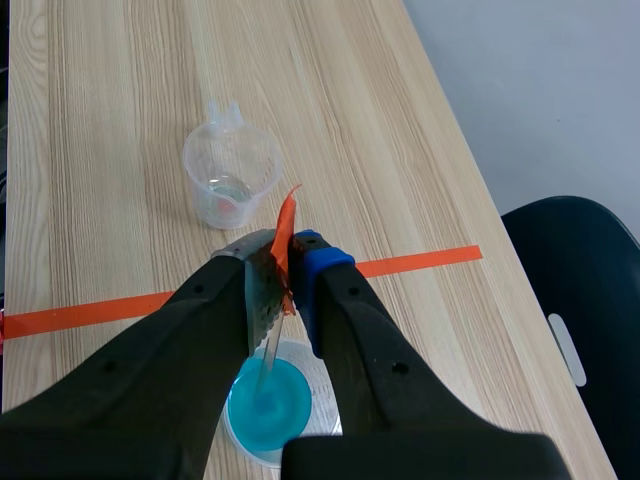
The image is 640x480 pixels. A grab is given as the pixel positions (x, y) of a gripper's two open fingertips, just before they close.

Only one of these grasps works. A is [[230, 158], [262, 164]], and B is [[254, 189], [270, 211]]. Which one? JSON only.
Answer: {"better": "B", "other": "too_narrow"}

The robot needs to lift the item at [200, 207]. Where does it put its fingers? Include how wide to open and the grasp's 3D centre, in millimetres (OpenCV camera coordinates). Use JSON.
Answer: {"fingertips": [[254, 157], [284, 163]], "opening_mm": 34, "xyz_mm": [-61, -85, 429]}

